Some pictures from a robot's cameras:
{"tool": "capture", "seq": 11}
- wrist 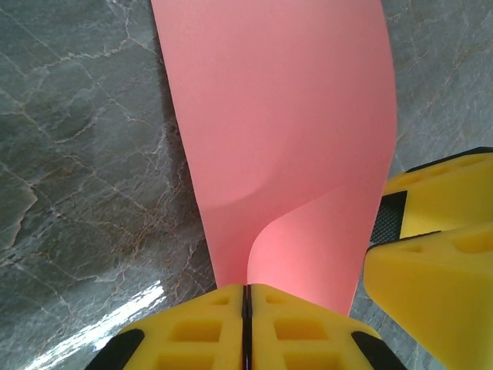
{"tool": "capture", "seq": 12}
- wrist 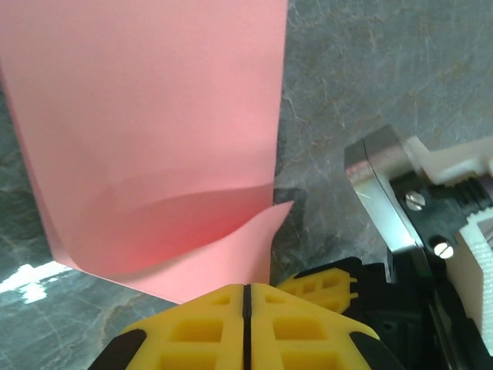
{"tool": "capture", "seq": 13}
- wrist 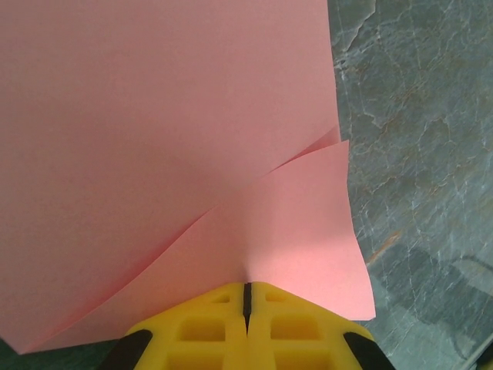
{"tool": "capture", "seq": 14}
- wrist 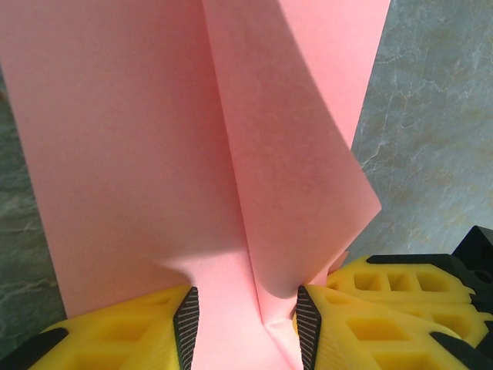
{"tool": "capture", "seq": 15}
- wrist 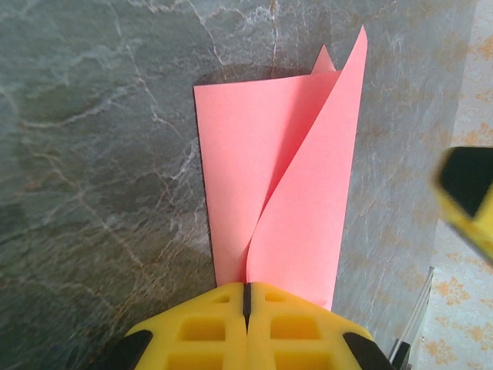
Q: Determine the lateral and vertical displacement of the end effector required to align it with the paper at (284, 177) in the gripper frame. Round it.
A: 1 centimetre right; 3 centimetres up
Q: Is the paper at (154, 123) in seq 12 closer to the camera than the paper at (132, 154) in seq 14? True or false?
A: false
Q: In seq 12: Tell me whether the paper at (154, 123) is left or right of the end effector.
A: left
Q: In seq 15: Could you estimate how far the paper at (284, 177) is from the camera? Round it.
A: around 10 centimetres
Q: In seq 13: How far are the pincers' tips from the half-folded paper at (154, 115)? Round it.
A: around 6 centimetres
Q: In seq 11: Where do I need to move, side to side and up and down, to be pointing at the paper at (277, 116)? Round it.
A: 1 centimetre right; 4 centimetres up
